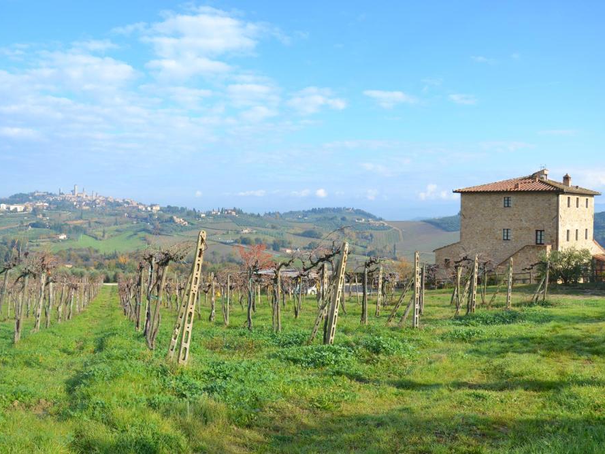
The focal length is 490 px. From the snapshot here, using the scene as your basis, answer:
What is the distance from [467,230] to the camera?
4878cm

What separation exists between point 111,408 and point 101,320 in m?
28.4

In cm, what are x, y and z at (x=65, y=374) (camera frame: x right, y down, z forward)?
(-594, 371, 1222)

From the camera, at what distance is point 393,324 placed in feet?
66.8

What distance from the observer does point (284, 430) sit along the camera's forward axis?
7.65 m

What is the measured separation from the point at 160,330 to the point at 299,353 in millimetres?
10700

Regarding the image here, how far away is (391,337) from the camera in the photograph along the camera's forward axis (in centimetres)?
1520

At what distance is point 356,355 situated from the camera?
12707 mm

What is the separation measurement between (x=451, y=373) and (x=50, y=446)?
809cm

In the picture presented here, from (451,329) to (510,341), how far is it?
2601 millimetres

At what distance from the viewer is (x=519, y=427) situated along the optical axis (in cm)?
717

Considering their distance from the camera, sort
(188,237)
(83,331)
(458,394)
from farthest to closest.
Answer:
1. (83,331)
2. (188,237)
3. (458,394)

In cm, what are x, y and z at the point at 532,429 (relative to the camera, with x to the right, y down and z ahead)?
(332, 292, 701)

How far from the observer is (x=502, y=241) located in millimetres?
46833

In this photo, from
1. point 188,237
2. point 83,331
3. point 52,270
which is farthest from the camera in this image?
point 52,270

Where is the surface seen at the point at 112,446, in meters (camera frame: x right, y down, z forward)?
(-2.62, 3.03, 6.72)

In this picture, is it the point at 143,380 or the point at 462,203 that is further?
the point at 462,203

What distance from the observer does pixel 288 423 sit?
789 centimetres

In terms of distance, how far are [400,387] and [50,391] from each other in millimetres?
7234

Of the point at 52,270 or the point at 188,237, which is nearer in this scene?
the point at 188,237

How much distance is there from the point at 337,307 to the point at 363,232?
7862 mm

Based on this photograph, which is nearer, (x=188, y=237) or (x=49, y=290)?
(x=188, y=237)

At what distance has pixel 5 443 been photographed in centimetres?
652
